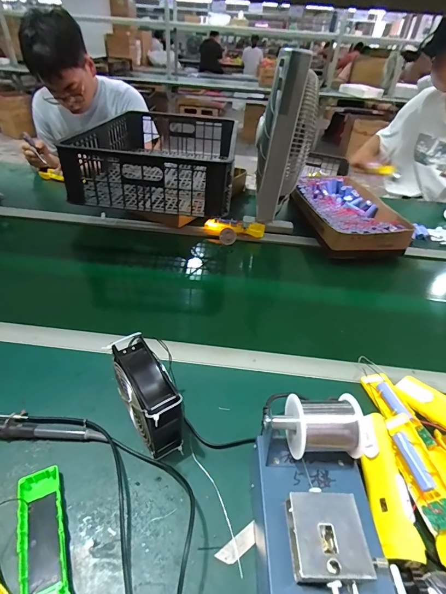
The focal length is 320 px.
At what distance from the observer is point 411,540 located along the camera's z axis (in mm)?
341

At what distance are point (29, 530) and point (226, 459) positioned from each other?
0.761ft

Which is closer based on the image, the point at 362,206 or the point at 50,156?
the point at 362,206

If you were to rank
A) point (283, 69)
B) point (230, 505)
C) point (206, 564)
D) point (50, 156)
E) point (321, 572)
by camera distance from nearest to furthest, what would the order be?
point (321, 572), point (206, 564), point (230, 505), point (283, 69), point (50, 156)

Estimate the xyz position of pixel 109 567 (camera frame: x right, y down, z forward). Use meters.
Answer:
(-0.118, 0.283, 0.337)

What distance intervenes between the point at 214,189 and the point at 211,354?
0.383 m

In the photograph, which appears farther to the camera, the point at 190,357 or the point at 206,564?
the point at 190,357

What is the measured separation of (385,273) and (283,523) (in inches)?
28.59

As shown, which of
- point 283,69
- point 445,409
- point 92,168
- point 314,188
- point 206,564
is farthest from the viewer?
point 314,188

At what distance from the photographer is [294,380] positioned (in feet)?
1.762

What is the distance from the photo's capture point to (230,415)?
48.1 cm

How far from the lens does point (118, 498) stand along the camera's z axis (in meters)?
0.384

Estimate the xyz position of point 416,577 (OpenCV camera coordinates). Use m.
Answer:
(0.184, 0.267, 0.307)

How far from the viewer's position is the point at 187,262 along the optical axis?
0.851 metres

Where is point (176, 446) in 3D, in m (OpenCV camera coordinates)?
(-0.062, 0.201, 0.433)

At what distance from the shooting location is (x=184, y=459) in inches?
16.75

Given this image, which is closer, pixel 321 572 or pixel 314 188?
pixel 321 572

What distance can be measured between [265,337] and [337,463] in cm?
64.8

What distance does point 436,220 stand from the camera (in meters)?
1.112

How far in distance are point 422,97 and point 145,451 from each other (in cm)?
142.1

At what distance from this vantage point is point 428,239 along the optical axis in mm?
915

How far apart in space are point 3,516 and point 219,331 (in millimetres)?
698

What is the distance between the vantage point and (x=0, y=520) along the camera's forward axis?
360 millimetres
